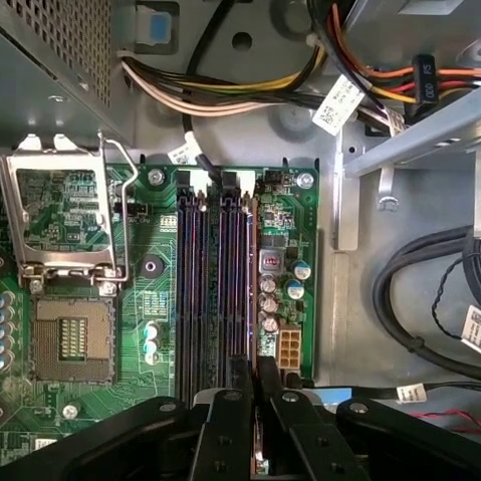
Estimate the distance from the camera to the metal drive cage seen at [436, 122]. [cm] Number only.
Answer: 10.9
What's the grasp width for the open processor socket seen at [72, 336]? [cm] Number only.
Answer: 3.9
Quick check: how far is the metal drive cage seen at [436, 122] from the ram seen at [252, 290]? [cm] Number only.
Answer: 10.2
